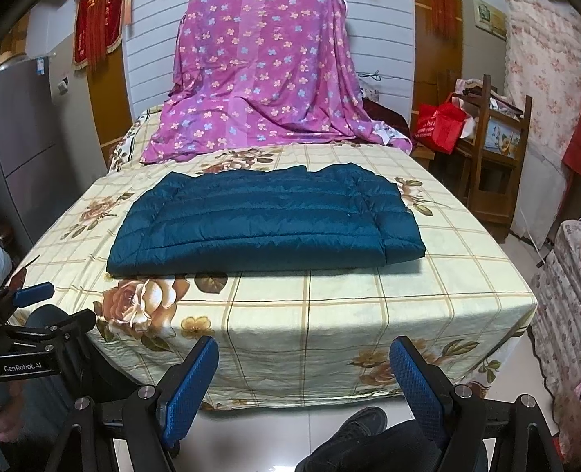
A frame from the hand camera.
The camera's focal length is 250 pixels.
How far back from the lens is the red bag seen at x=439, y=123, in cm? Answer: I'd estimate 108.9cm.
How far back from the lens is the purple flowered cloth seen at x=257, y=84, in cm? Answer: I'd estimate 118.2cm.
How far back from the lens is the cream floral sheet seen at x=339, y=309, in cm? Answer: I'd estimate 33.2cm.
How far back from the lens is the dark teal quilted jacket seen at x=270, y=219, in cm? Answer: I'd estimate 37.2cm.
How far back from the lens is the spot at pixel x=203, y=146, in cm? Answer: I'd estimate 107.1cm.
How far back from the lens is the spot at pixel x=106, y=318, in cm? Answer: I'd estimate 33.5cm.
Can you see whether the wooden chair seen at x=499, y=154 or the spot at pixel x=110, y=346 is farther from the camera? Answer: It's the wooden chair seen at x=499, y=154.
